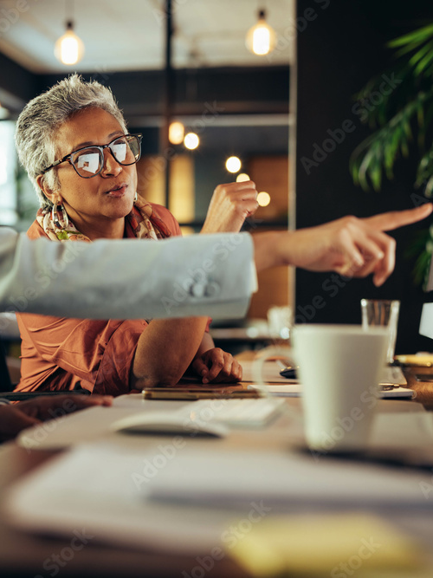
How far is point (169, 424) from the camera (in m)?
0.632
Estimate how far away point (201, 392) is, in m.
0.981
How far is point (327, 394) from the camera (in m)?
0.575
